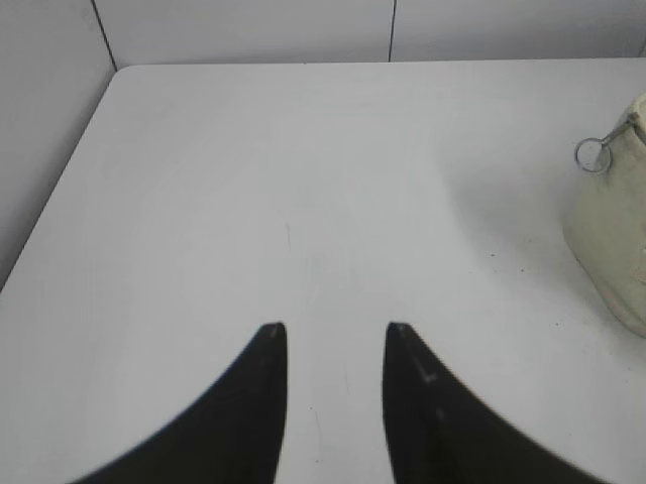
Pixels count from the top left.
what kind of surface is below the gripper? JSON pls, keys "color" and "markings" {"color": "white", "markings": "a few faint scuffs or scratches"}
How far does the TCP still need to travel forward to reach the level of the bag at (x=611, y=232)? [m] 0.265 m
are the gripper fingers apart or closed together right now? apart, open
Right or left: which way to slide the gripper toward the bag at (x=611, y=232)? Right
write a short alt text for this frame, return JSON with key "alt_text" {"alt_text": "Wrist camera view of two dark gripper fingers over a mostly bare white surface, with a beige item with a metal ring partly visible at the right edge"}
